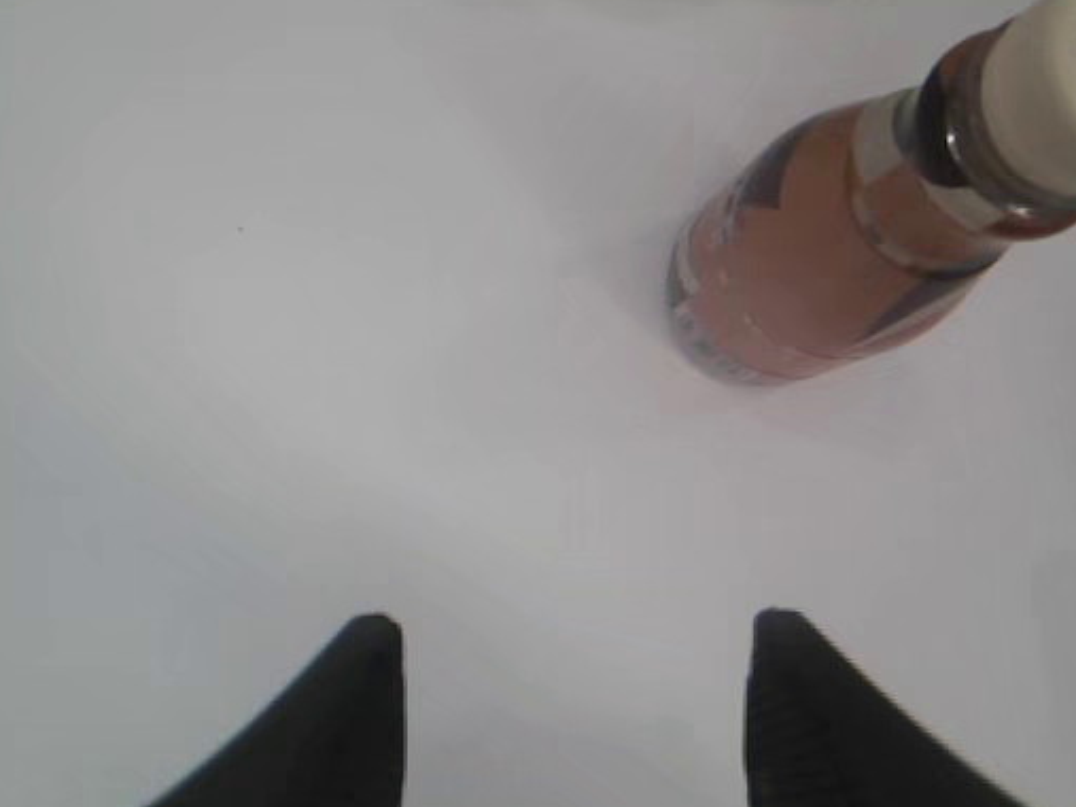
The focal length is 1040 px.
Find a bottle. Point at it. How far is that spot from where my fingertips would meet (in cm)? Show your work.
Where the fingertips would meet: pixel (578, 689), depth ≈ 12.0 cm
Bottle: pixel (877, 213), depth ≈ 19.7 cm
Ahead = object depth − fingertip depth = 19.7 − 12.0 = 7.7 cm
Right of the fingertips ≈ 5.8 cm
Down from the fingertips ≈ -7.0 cm
Straight-line distance = √(ahead² + right² + down²) = √(7.7² + 5.8² + (-7.0)²) = 11.9 cm
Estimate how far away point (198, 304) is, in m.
0.280
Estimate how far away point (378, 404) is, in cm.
28.6
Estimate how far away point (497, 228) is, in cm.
29.7
